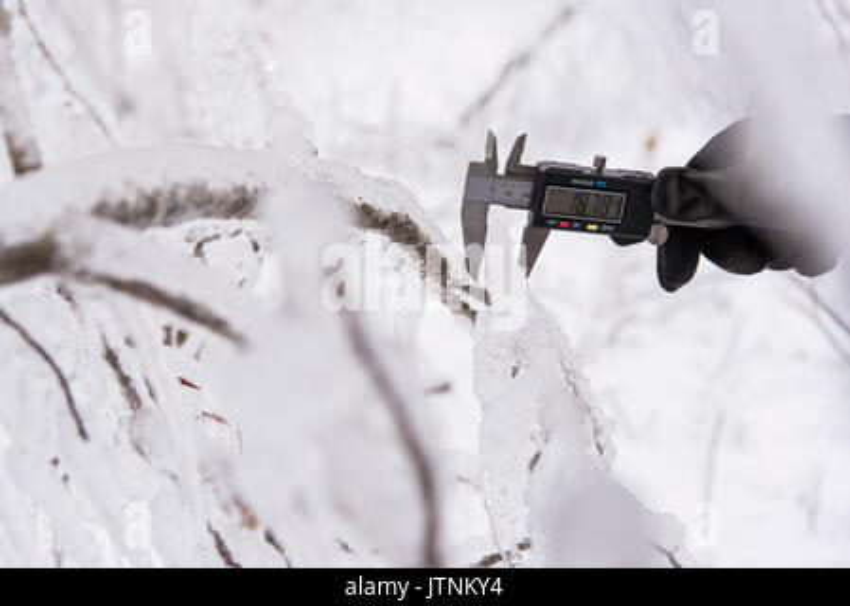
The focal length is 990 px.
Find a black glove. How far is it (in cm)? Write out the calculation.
Location: (735, 199)
Edges: (659, 173), (820, 273)
Size in pixels = √((820 − 659)² + (273 − 173)²) = 190 px
Real size ≈ 9.7 cm
Distance from the camera = focal length × real size / size in pixels = 990 × 9.7 / 190 = 50.5 cm
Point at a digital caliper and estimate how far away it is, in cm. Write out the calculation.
Location: (563, 201)
Edges: (464, 197), (741, 224)
Size in pixels = √((741 − 464)² + (224 − 197)²) = 278 px
Real size ≈ 14.7 cm
Distance from the camera = focal length × real size / size in pixels = 990 × 14.7 / 278 = 52.3 cm
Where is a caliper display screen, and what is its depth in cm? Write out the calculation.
Location: (584, 203)
Edges: (544, 199), (621, 207)
Size in pixels = √((621 − 544)² + (207 − 199)²) = 77 px
Real size ≈ 4.2 cm
Distance from the camera = focal length × real size / size in pixels = 990 × 4.2 / 77 = 54.0 cm
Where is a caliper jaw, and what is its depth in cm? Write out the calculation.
Location: (508, 199)
Edges: (476, 277), (495, 137)
Size in pixels = √((495 − 476)² + (277 − 137)²) = 141 px
Real size ≈ 7.4 cm
Distance from the camera = focal length × real size / size in pixels = 990 × 7.4 / 141 = 52.0 cm
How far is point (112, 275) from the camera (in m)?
0.303
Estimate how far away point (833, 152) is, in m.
0.461
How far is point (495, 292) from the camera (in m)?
0.454
